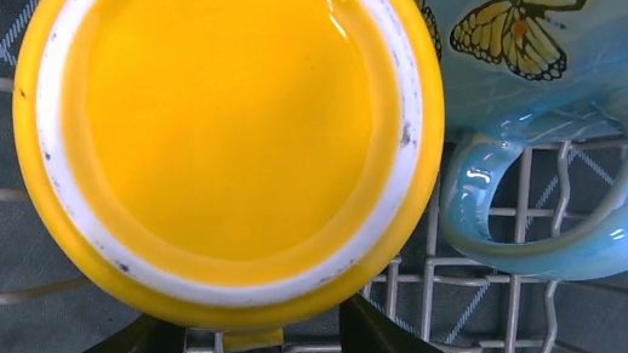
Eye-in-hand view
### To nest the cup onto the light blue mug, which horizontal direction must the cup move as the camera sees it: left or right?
right

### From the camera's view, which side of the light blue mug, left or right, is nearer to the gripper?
left

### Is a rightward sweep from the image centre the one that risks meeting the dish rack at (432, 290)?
yes

